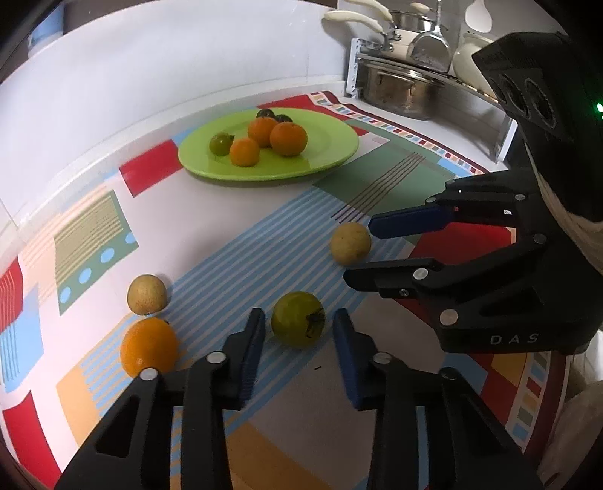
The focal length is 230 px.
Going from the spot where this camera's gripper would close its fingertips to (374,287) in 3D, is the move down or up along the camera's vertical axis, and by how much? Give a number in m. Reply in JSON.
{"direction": "up", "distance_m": 0.018}

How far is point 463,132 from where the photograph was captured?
0.41 m

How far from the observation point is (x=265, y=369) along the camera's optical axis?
0.363 feet

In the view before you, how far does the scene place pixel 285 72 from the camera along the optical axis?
1.107ft

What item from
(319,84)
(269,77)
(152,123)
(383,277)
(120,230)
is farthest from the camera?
(319,84)

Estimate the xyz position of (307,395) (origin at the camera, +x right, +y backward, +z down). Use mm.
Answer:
(4, -102, 71)

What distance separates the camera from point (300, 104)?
360 mm

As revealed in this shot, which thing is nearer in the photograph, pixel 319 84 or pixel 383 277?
pixel 383 277

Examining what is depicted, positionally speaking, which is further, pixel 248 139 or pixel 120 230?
pixel 248 139

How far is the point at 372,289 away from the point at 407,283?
1.04 inches

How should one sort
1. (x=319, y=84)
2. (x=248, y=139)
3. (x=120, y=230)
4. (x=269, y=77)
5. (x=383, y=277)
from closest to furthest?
(x=383, y=277), (x=120, y=230), (x=248, y=139), (x=269, y=77), (x=319, y=84)

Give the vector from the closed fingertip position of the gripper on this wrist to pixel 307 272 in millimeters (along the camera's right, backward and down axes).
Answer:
(5, -19, -24)

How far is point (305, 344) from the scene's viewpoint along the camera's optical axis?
0.347 feet

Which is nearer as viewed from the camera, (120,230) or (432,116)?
(120,230)

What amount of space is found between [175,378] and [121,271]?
12.6 centimetres

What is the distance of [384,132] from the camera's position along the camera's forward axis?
319mm

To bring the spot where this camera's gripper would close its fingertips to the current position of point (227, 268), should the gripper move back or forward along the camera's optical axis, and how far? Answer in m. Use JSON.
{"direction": "forward", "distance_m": 0.019}

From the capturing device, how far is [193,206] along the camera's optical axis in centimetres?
18.9

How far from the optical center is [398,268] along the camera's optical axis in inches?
4.04

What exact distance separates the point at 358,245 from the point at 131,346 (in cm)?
14.0

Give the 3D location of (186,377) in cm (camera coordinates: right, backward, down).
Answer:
(-4.2, -7.1, 4.6)

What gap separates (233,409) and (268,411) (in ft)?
0.13

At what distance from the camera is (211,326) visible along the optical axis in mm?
124

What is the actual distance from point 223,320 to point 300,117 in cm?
29.9

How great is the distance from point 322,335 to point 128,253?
165 millimetres

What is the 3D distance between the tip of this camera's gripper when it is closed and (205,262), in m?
0.07

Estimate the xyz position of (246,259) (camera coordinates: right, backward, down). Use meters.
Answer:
(-0.036, -0.155, 0.002)
